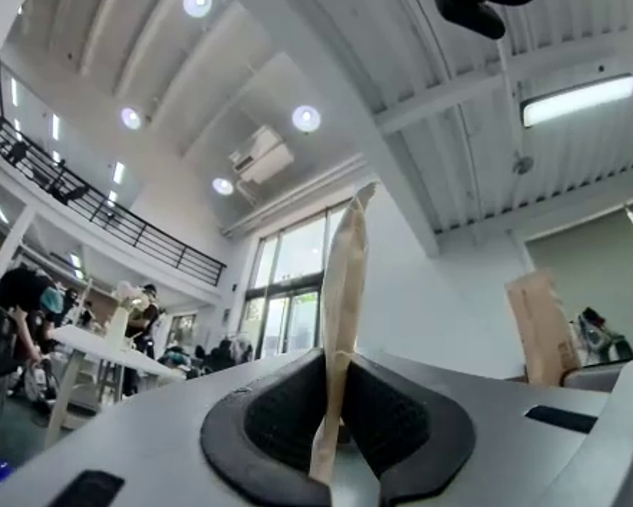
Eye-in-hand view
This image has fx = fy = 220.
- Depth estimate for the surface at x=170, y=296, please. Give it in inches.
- 242.4 in
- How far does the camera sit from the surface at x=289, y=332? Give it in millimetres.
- 4031 mm
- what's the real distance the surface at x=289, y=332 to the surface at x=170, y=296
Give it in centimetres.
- 461.3 cm
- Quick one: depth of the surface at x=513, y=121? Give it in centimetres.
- 107.3 cm
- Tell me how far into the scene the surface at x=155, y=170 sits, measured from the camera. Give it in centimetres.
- 505.4 cm
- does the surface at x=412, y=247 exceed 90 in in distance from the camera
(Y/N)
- Y
